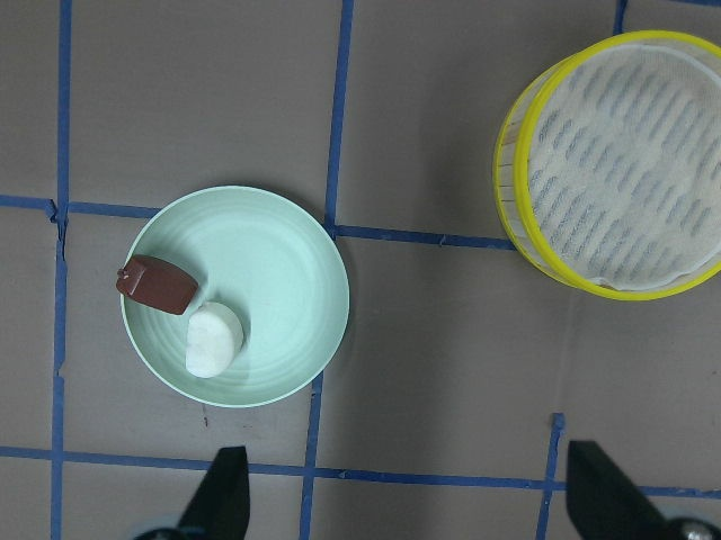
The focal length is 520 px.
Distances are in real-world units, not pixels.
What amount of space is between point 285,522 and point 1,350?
0.316 m

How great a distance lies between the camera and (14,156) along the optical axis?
18.21 inches

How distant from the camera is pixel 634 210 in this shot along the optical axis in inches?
18.25

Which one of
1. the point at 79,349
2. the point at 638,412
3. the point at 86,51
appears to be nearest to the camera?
the point at 86,51

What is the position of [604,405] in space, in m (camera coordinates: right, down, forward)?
(0.239, 0.133, 0.519)

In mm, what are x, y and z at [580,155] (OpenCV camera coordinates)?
(189, -101, 455)

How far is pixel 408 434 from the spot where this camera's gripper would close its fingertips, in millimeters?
369

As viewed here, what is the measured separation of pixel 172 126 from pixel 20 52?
14.3 centimetres

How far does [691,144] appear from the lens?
46.0 centimetres

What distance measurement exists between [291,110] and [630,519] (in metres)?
0.426

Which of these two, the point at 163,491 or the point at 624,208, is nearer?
the point at 624,208

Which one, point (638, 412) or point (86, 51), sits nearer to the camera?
point (86, 51)

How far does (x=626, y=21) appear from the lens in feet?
1.547

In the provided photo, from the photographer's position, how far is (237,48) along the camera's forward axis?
46.0 cm

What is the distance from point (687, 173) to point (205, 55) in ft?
1.442

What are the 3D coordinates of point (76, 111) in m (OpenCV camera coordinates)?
(-0.254, -0.142, 0.461)

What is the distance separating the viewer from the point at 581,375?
0.514 m

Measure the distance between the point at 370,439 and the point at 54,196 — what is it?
37.0 centimetres

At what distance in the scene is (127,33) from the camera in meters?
0.454

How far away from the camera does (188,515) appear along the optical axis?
114mm

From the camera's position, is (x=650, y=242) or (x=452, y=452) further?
(x=452, y=452)

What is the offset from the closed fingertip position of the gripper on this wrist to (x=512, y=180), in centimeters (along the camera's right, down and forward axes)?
(11.1, -13.4, 27.3)

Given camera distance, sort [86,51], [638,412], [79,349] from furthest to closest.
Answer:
[638,412] → [79,349] → [86,51]

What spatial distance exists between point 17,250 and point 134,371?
0.152 m

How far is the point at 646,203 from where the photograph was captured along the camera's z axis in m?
0.464

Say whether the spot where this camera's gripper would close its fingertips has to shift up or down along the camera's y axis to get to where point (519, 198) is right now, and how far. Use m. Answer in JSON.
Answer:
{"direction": "up", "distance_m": 0.117}

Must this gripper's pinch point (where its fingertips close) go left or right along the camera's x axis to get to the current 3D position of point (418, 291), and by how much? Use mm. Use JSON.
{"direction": "right", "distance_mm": 40}
